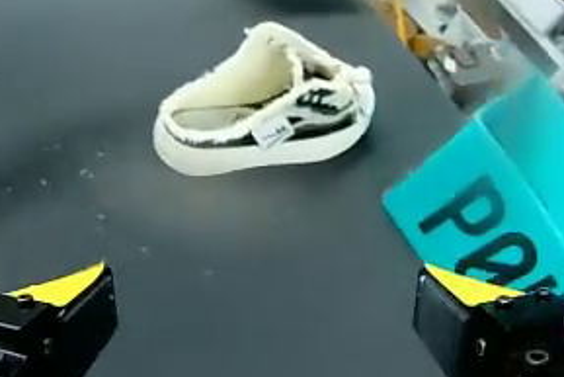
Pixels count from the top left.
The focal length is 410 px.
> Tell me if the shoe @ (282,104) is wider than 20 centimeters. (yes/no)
no
